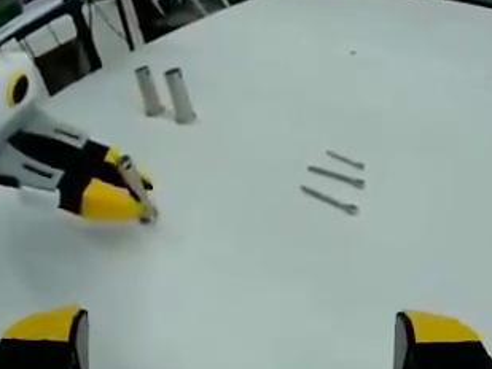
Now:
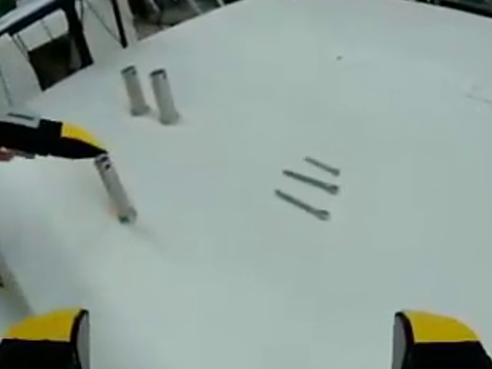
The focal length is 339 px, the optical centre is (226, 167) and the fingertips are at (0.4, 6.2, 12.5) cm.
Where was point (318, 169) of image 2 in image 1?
[342, 164]
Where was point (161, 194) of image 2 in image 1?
[182, 194]
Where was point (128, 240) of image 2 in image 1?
[148, 241]
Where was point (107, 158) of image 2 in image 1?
[128, 159]
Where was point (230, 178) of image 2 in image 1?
[252, 176]
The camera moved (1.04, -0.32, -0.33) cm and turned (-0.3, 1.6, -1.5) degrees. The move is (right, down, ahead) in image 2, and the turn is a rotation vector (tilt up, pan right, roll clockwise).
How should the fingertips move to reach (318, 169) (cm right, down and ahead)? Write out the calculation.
Same point in image 1: (342, 164)
Lens distortion: too large to triangulate
Estimated depth ≈ 29.8 cm
Right of the camera ≈ 8.3 cm
Down from the camera ≈ 0.2 cm
From the fingertips = (right, down, depth) − fingertips = (8.3, 0.2, 29.8) − (0.4, 6.2, 12.5) = (7.9, -6.0, 17.3) cm
Between the fingers? no
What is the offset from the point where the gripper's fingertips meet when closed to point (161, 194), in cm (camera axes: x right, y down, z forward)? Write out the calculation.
Same point in image 1: (182, 194)
Lens distortion: small
Without the rotation = (182, 194) rotated by (0.3, -1.6, 1.5) degrees = (172, 191)
Parallax in x = 172 − 161 = 11 px
Pixels from centre = 172 − 226 = -54 px
Depth = (focal length × move right − pixels from centre × move ahead) / parallax = (339 × 1.04 − (-54) × (-0.33)) / 11 = (352.56 − 17.82) / 11 = 334.74 / 11 = 30.4 cm
Right of the camera ≈ -6.0 cm
Down from the camera ≈ 2.5 cm
From the fingertips = (right, down, depth) − fingertips = (-6.0, 2.5, 30.4) − (0.4, 6.2, 12.5) = (-6.4, -3.7, 17.9) cm
Between the fingers? no
